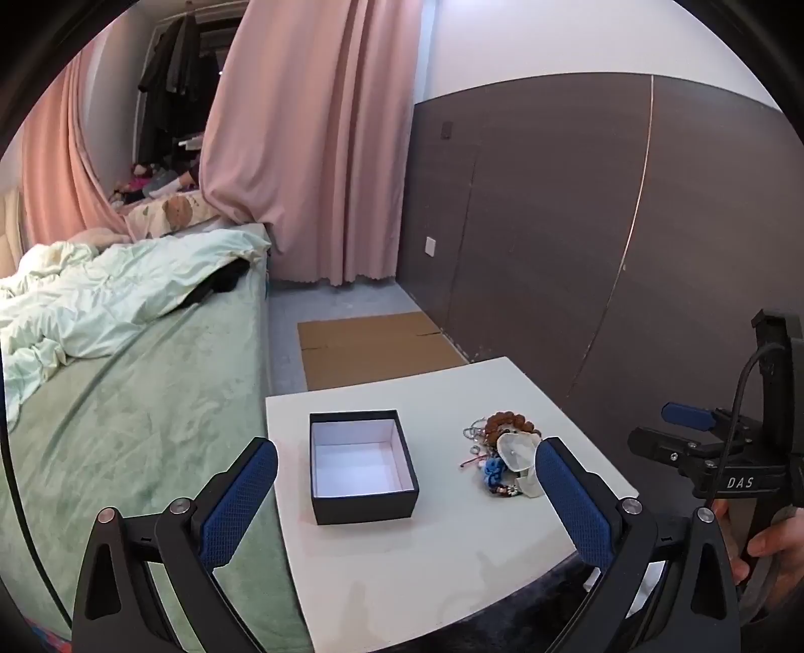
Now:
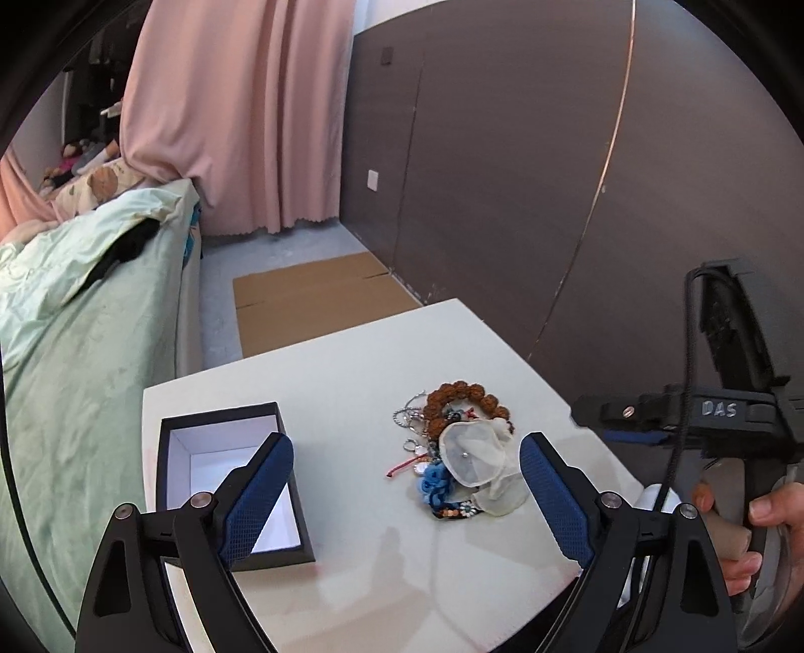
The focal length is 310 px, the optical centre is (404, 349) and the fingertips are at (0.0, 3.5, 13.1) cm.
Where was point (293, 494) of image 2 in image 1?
[410, 463]
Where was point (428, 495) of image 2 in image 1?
[488, 477]
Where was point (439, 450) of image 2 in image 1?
[497, 448]
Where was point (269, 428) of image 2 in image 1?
[388, 429]
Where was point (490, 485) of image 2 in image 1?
[528, 472]
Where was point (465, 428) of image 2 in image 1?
[513, 437]
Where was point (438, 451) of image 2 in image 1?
[496, 450]
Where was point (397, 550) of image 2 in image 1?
[465, 514]
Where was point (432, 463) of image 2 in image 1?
[491, 457]
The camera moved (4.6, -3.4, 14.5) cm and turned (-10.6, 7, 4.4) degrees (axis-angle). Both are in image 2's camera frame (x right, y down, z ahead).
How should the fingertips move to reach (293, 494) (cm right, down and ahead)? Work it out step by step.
Same point in image 1: (410, 463)
Lens distortion: too large to triangulate
Estimated depth ≈ 17.7 cm
Right of the camera ≈ -7.2 cm
Down from the camera ≈ 9.5 cm
From the fingertips = (right, down, depth) - fingertips = (-7.2, 9.5, 17.7) - (0.0, 3.5, 13.1) = (-7.2, 6.0, 4.6) cm
Between the fingers? no
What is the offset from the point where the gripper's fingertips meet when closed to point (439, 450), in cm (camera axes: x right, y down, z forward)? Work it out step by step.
Same point in image 1: (497, 448)
Lens distortion: too large to triangulate
Estimated depth ≈ 26.0 cm
Right of the camera ≈ 3.1 cm
Down from the camera ≈ 8.9 cm
From the fingertips = (right, down, depth) - fingertips = (3.1, 8.9, 26.0) - (0.0, 3.5, 13.1) = (3.1, 5.4, 12.9) cm
Between the fingers? no
